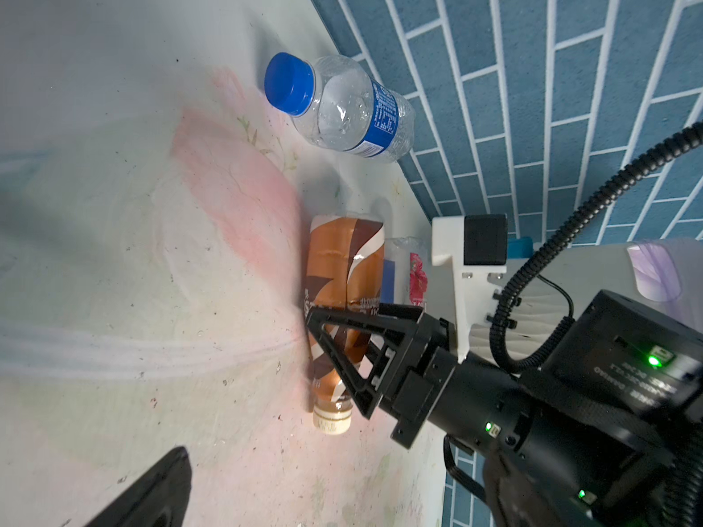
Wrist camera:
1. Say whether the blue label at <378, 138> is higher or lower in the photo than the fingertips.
In the photo, the blue label at <378, 138> appears higher than the fingertips.
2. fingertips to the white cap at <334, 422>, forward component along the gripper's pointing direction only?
The white cap at <334, 422> is 116mm ahead.
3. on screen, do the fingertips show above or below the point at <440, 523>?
The fingertips appear above the point at <440, 523> in the photo.
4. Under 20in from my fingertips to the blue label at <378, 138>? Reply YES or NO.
YES
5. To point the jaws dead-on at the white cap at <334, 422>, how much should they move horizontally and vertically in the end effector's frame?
It's 1mm right and 123mm down in the gripper's frame.
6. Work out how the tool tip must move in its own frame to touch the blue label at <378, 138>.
Move 40mm right, 77mm up and 219mm forward.
